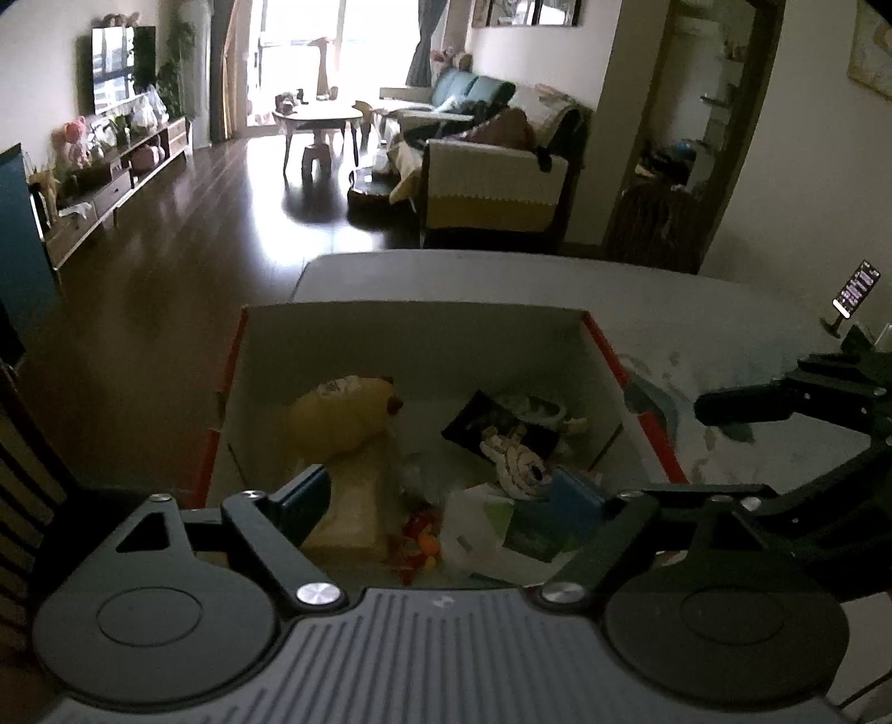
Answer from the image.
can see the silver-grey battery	nope
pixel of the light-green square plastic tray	can't see any light-green square plastic tray
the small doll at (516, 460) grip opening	28 millimeters
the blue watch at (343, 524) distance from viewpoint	no blue watch visible
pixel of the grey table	(697, 312)
